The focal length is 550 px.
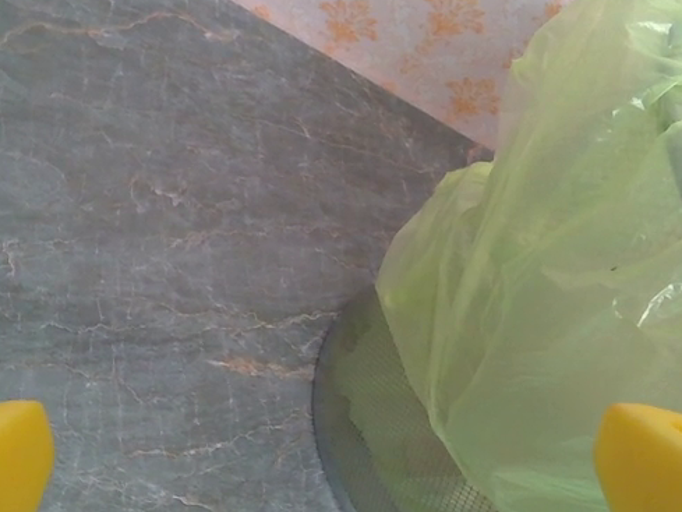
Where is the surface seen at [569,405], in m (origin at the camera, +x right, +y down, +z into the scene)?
(0.066, 0.043, 0.163)

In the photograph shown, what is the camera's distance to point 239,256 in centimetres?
38.5

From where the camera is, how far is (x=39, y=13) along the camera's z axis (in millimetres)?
380

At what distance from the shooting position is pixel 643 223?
0.490 ft

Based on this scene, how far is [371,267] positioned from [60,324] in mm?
229

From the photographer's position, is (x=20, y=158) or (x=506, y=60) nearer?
(x=20, y=158)

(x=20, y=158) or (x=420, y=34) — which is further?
(x=420, y=34)

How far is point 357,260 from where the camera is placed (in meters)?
0.436

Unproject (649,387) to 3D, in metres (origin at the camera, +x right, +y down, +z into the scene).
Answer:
(0.076, 0.032, 0.141)

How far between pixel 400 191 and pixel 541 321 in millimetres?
331

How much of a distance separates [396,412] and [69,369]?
18.3cm

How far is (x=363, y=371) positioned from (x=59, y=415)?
0.170 metres

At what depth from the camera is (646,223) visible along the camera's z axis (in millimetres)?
149

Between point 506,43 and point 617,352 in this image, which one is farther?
point 506,43

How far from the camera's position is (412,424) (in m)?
0.278

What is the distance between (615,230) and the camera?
0.154 metres

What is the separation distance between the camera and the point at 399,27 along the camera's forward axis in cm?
48.8

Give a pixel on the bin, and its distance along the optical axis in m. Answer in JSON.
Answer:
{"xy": [603, 281], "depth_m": 0.149}
